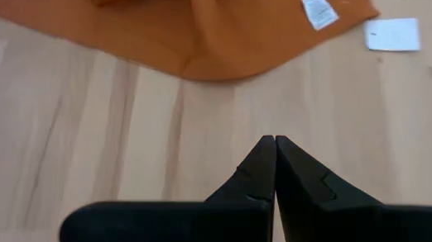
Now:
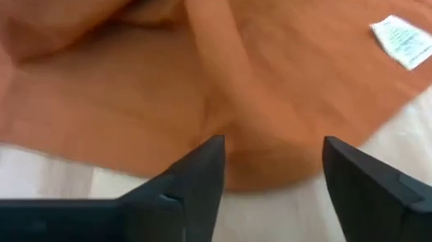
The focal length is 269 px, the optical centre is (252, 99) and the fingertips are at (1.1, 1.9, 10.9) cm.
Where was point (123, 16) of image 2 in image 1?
out of view
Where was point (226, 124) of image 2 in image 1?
[202, 50]
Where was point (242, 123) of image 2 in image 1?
[209, 51]
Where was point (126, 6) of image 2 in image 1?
out of view
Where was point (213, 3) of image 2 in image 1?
out of view
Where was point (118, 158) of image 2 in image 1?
[150, 62]
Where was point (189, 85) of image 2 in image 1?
[189, 27]
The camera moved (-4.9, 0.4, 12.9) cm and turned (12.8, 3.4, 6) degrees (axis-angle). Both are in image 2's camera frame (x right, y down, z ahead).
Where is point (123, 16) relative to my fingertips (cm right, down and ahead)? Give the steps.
Match in image 1: out of view, so can't triangulate
Depth by eye ~ 17.7 cm
Right of the camera = (x - centre x) * depth / focal length = (123 - 252) * 17.7 / 269 = -8.5 cm
Down from the camera = (y - centre y) * depth / focal length = (16 - 99) * 17.7 / 269 = -5.5 cm
Offset = (right, down, depth) - fingertips = (-8.5, -5.5, 17.7) - (1.1, 1.9, 10.9) = (-9.6, -7.4, 6.8) cm
Would closing now pinch that exact spot? no
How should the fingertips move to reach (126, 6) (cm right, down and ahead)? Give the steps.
Match in image 1: out of view, so can't triangulate
Depth by eye ~ 17.6 cm
Right of the camera = (x - centre x) * depth / focal length = (126 - 252) * 17.6 / 269 = -8.2 cm
Down from the camera = (y - centre y) * depth / focal length = (6 - 99) * 17.6 / 269 = -6.1 cm
Offset = (right, down, depth) - fingertips = (-8.2, -6.1, 17.6) - (1.1, 1.9, 10.9) = (-9.3, -8.0, 6.7) cm
Would closing now pinch that exact spot? no
